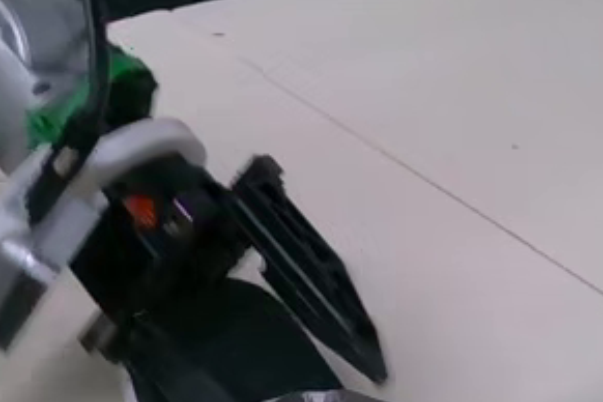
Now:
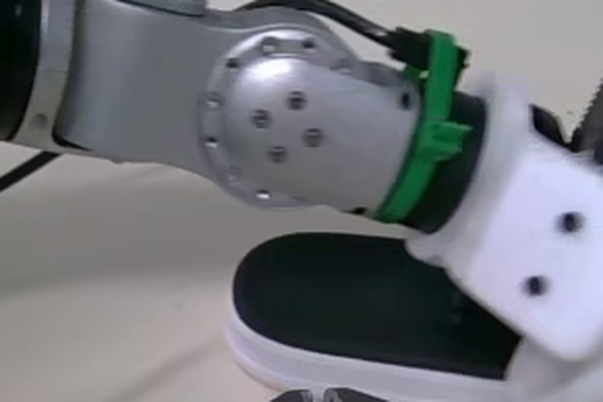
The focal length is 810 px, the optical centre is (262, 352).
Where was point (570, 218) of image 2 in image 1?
moved
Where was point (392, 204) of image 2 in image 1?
moved
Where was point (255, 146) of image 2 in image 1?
moved
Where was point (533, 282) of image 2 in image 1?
moved
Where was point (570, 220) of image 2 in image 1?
moved
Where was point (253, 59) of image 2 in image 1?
moved
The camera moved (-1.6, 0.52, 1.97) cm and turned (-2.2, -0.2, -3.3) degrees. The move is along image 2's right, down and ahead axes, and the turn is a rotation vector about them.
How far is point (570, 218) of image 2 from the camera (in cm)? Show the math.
In image 1: it moved, so can't triangulate
Depth ≈ 22.2 cm
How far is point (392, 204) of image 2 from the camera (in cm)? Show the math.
In image 1: it moved, so can't triangulate
Depth ≈ 24.8 cm
